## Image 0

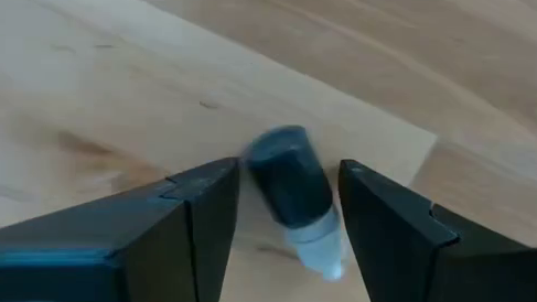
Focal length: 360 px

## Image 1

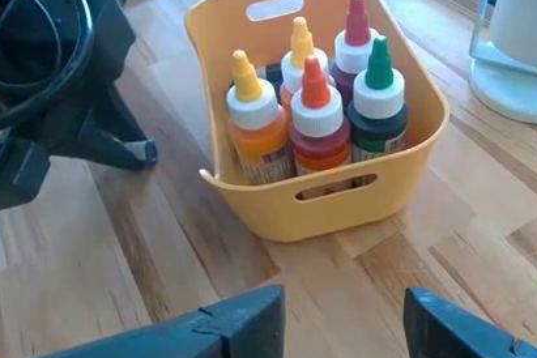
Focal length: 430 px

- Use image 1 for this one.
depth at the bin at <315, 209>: 25.6 cm
